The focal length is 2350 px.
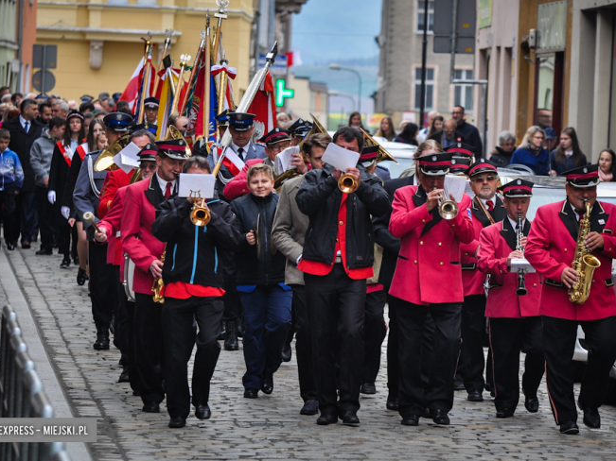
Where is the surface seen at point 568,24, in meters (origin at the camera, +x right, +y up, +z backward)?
(5.70, 4.53, -51.39)

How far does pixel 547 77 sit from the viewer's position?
54.9 metres

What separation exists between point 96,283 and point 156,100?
11550 mm

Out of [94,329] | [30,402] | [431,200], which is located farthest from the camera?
[94,329]

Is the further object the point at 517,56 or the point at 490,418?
the point at 517,56

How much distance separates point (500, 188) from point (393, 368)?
1.67 m

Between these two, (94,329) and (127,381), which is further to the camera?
(94,329)

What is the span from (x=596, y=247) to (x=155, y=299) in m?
2.95

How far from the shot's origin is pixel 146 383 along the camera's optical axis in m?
16.3

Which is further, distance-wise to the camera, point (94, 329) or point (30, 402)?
point (94, 329)

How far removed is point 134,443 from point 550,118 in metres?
27.7

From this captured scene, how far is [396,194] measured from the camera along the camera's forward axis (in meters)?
16.2

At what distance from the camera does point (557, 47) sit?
52.9 meters

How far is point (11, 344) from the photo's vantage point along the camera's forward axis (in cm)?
1040

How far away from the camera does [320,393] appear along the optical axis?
1593cm

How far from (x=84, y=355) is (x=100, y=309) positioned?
713mm

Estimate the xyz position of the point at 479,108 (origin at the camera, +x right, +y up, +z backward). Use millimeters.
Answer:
(4486, 3209, -61490)

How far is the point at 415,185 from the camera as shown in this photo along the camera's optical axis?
16.7m

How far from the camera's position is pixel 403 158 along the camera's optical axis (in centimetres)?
3311

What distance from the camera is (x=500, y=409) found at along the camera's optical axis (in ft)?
55.5

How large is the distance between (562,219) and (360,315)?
153 cm

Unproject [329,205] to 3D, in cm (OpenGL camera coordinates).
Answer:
(15, 17, -1599)

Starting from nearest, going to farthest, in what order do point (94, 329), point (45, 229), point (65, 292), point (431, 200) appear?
1. point (431, 200)
2. point (94, 329)
3. point (65, 292)
4. point (45, 229)
